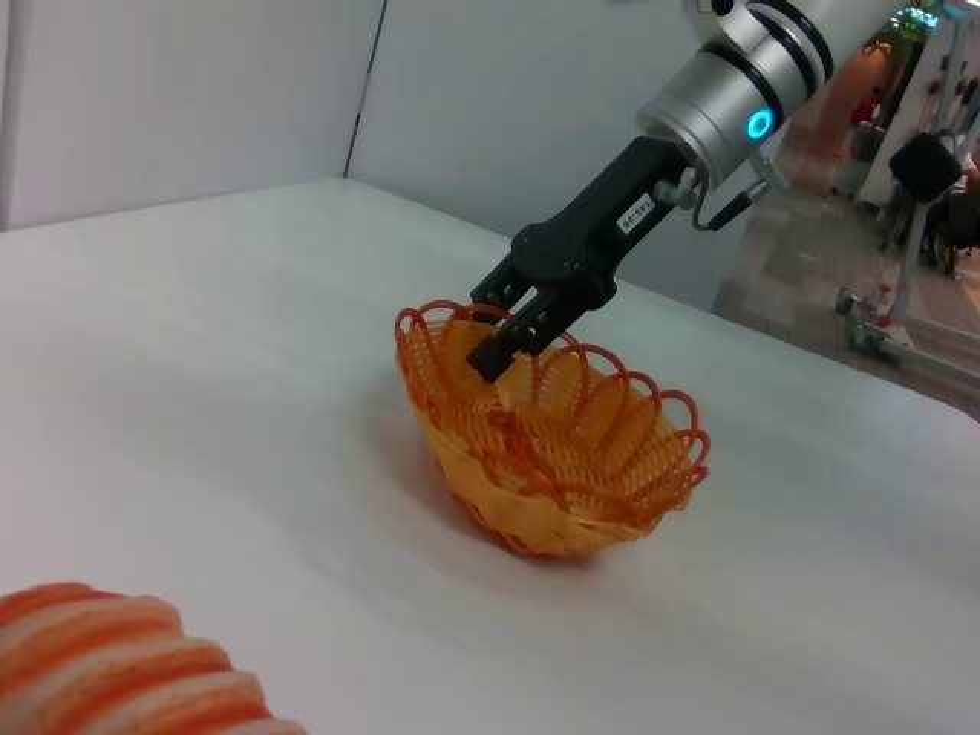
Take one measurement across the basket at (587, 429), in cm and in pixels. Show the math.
True size ≈ 12.1 cm
Edge pixels: (409, 393), (688, 498)
Size in the image = √((688 − 409)² + (498 − 393)²) = 298 px
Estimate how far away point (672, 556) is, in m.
0.401
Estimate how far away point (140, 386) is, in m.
0.402
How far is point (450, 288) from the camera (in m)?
0.653
